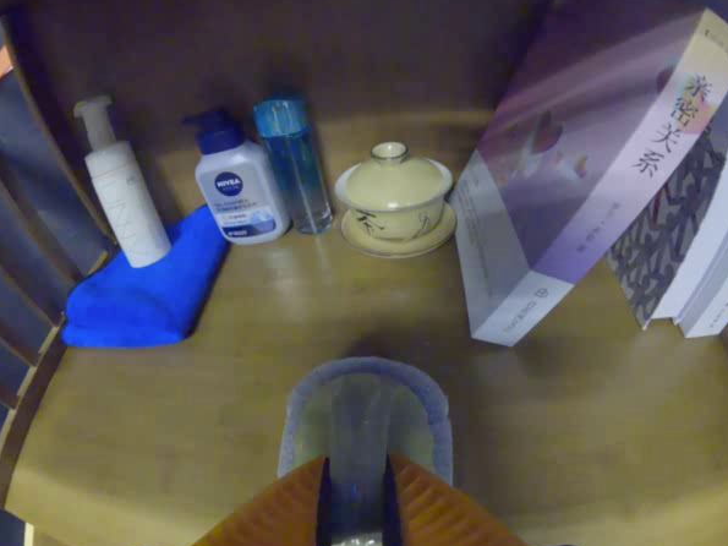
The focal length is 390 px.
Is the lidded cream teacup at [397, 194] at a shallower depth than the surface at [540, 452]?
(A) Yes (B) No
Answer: (B)
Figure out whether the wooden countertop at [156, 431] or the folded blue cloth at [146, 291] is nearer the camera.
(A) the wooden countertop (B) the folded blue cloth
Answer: (A)
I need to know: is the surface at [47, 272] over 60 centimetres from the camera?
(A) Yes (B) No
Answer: (B)
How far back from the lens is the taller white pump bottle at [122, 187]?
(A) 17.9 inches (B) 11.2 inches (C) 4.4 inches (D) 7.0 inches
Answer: (B)
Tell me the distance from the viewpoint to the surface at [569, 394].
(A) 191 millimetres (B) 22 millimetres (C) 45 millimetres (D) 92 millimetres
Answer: (A)
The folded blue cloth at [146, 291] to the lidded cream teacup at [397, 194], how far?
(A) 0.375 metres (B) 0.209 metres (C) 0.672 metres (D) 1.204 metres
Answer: (B)
